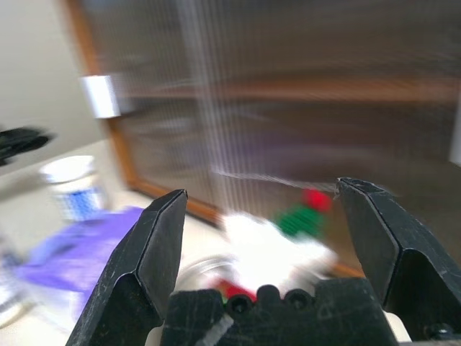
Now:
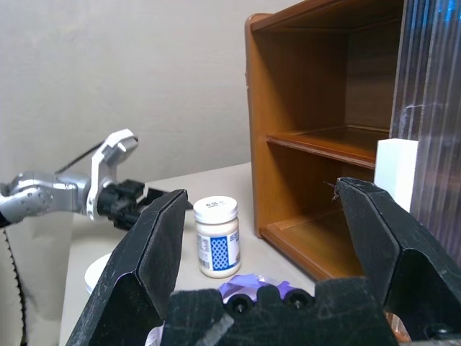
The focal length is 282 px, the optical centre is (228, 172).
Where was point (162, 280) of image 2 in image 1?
on the gripper
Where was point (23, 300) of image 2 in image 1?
out of view
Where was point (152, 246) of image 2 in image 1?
on the gripper
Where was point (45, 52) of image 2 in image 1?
out of view
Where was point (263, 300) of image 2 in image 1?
on the gripper
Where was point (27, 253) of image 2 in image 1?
out of view
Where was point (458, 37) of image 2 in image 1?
out of view
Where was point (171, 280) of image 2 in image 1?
on the gripper
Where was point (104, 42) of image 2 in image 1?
out of view
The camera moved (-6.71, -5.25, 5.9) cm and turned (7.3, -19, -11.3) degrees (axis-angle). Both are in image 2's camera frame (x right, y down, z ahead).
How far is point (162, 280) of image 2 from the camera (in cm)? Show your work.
In image 1: it moves with the camera, so can't triangulate
Estimated depth ≈ 7.7 cm
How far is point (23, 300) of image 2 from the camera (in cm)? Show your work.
In image 1: out of view, so can't triangulate
Estimated depth ≈ 93.8 cm
